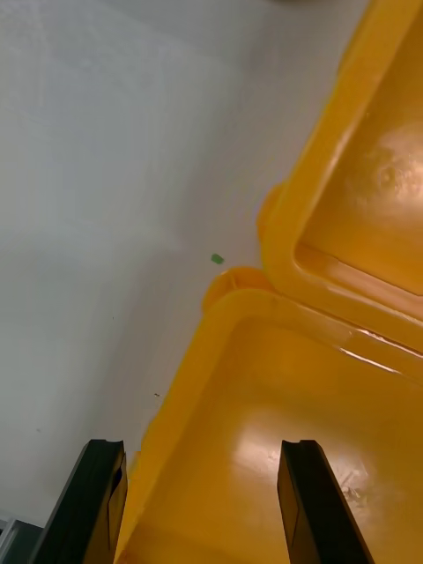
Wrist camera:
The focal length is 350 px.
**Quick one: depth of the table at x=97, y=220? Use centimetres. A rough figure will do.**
21

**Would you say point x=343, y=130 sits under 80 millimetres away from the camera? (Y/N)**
N.

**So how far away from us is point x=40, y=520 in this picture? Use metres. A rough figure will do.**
0.30

